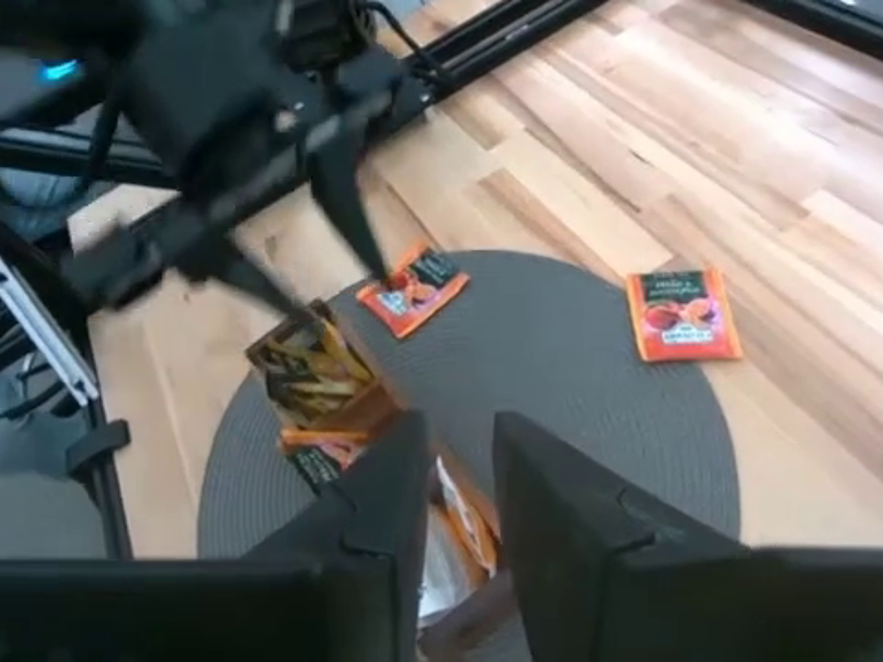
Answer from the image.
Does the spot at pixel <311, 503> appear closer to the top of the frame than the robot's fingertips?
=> no
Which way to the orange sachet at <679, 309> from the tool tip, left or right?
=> right
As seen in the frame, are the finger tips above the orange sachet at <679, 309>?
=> no
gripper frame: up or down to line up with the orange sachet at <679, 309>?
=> down
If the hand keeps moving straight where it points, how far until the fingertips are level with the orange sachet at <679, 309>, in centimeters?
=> 30.2
